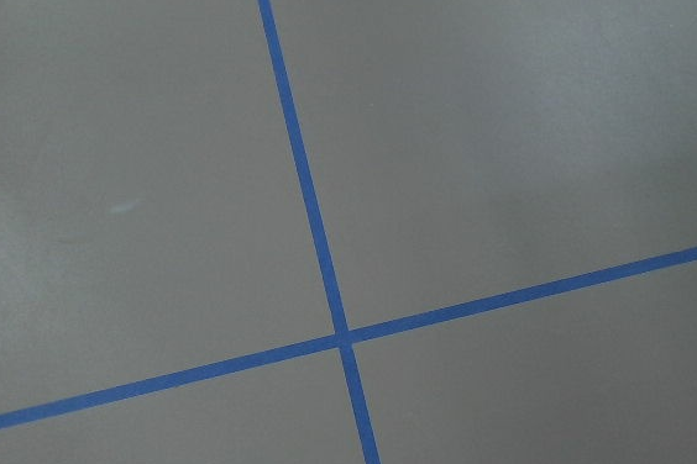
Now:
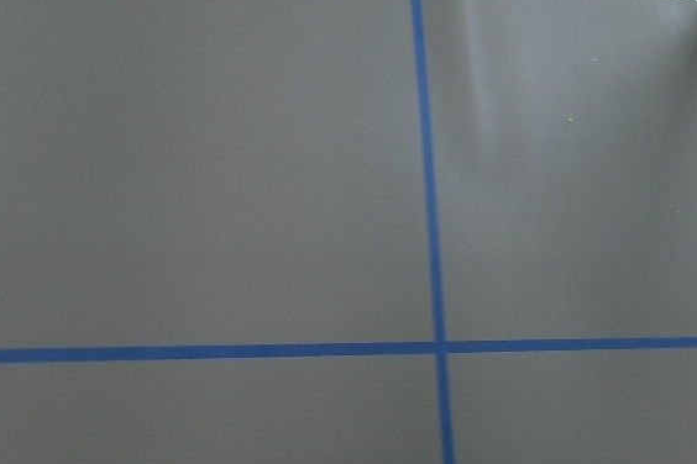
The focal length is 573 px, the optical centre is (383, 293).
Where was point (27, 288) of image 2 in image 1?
[453, 251]
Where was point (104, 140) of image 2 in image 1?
[465, 107]
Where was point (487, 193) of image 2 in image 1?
out of view
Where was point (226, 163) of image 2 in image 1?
[574, 98]
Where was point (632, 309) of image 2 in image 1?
out of view
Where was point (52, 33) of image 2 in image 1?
[387, 29]
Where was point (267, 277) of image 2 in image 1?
[650, 191]
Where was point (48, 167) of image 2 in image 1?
[429, 143]
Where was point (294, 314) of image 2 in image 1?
[689, 219]
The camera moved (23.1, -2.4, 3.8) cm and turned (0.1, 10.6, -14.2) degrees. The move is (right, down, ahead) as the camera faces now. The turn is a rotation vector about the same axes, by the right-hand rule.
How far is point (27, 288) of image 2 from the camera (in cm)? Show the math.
Match in image 1: (453, 251)
Lens distortion: small
Corrected for the turn = (453, 251) rotated by (-0.1, -10.6, 14.2) degrees = (356, 258)
Disparity in x = 356 - 27 = 329 px
Pixels from centre = 356 - 383 = -27 px
Depth = (focal length * move right - pixels from centre * move ahead) / disparity = (573 * 23.1 - (-27) * 3.8) / 329 = (13236.3 - (-102.6)) / 329 = 13338.9 / 329 = 40.5 cm
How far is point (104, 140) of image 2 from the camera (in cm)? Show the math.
Match in image 1: (465, 107)
Lens distortion: small
Corrected for the turn = (465, 107) rotated by (-0.1, -10.6, 14.2) degrees = (402, 124)
Disparity in x = 402 - 104 = 298 px
Pixels from centre = 402 - 383 = 19 px
Depth = (focal length * move right - pixels from centre * move ahead) / disparity = (573 * 23.1 - 19 * 3.8) / 298 = (13236.3 - 72.2) / 298 = 13164.1 / 298 = 44.2 cm
